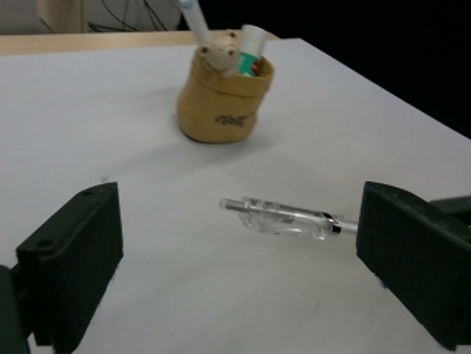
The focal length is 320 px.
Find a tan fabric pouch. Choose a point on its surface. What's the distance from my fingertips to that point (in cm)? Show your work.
Where the fingertips would meet: pixel (241, 198), depth ≈ 11.4 cm
Tan fabric pouch: pixel (218, 103), depth ≈ 29.0 cm
Forward = object depth - fingertip depth = 29.0 - 11.4 = 17.6 cm
Right of the fingertips ≈ -0.6 cm
Down from the fingertips ≈ -7.4 cm
Straight-line distance = √(forward² + right² + down²) = √(17.6² + (-0.6)² + (-7.4)²) = 19.1 cm
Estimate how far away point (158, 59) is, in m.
0.437
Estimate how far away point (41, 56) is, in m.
0.370
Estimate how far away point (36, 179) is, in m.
0.239
